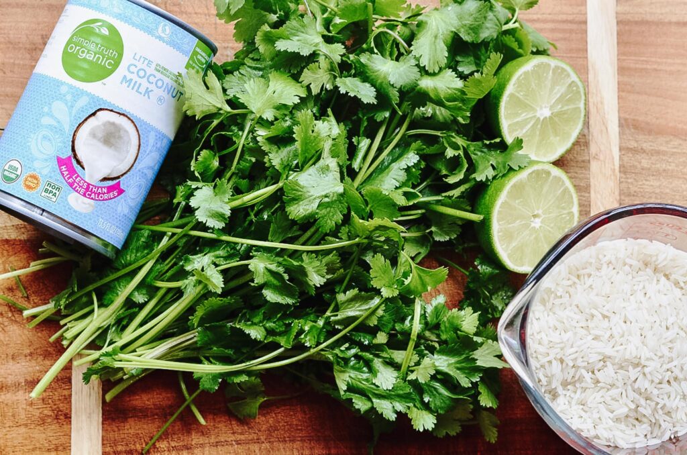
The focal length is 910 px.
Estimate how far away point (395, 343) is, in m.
0.449
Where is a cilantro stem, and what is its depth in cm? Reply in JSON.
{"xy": [241, 366], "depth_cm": 43.5}
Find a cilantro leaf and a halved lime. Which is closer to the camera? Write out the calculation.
Cilantro leaf: at (316, 195), depth ≈ 40.7 cm
Halved lime: at (525, 215), depth ≈ 45.9 cm
Depths: 40.7 < 45.9
Closer to the camera: cilantro leaf
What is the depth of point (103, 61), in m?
0.417
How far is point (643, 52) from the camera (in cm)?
50.2
